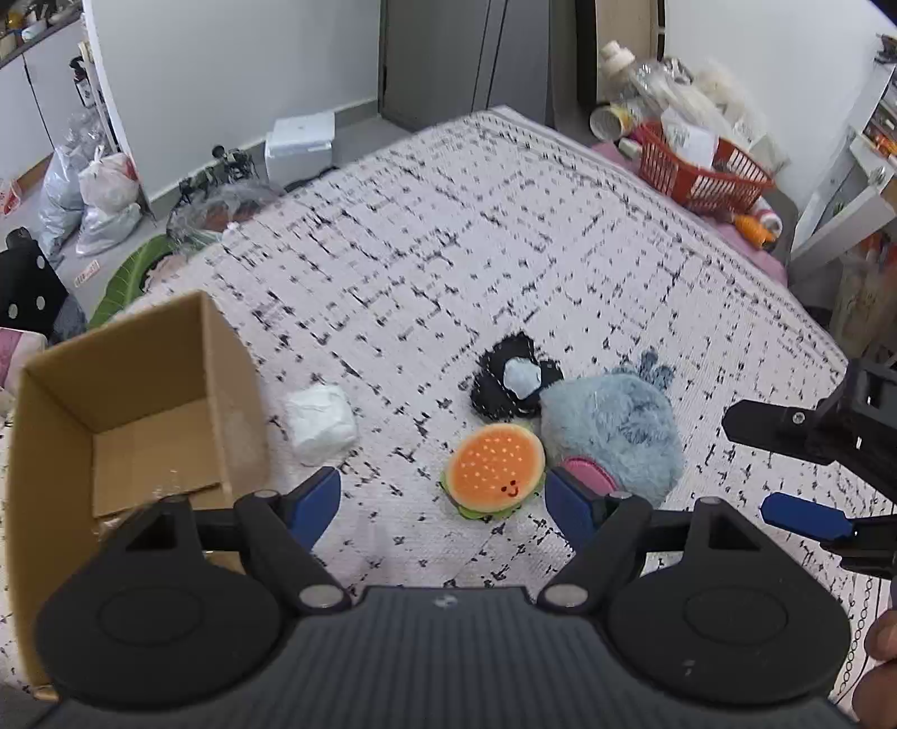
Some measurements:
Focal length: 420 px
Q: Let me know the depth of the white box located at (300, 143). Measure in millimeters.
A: 976
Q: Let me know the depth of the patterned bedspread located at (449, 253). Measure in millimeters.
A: 342
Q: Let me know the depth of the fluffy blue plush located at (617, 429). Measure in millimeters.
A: 207
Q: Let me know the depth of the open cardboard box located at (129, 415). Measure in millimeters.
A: 235
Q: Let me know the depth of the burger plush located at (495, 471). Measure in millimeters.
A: 221
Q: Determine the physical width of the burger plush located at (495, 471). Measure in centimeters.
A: 6.0
